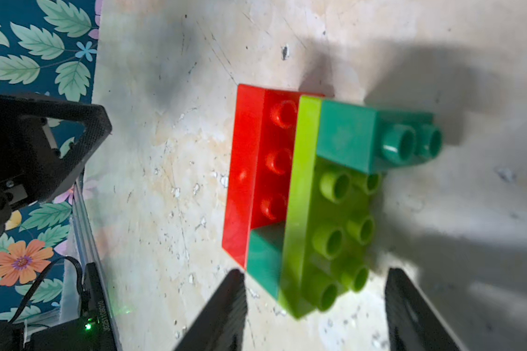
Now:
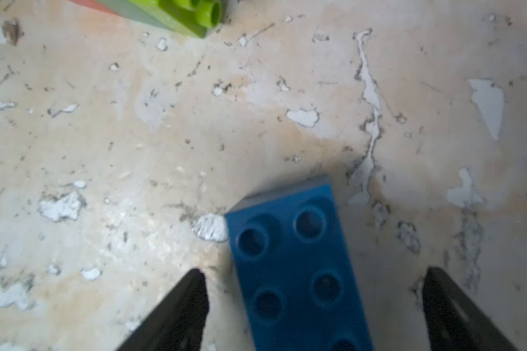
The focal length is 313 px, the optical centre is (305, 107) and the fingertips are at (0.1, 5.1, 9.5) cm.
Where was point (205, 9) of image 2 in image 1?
[348, 281]
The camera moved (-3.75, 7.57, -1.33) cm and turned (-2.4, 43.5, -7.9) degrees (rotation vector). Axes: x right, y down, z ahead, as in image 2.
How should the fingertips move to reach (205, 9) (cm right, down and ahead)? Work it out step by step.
In image 1: (348, 281)
Lens distortion: small
Without the rotation = (348, 281) rotated by (2.4, -43.5, 7.9) degrees = (50, 291)
Disparity in y = 291 − 9 = 282 px
Pixels from centre = 291 − 107 = 184 px
Depth = (focal length × move down − pixels from centre × move ahead) / disparity = (313 × 7.57 − 184 × (-1.33)) / 282 = (2369.41 − (-244.72)) / 282 = 2614.13 / 282 = 9.3 cm
Right of the camera ≈ -3.0 cm
Down from the camera ≈ -2.7 cm
Offset = (right, down, depth) − fingertips = (-3.0, -2.7, 9.3) − (0.1, 5.1, 9.5) = (-3.1, -7.8, -0.2) cm
Would closing now pinch that exact spot? no
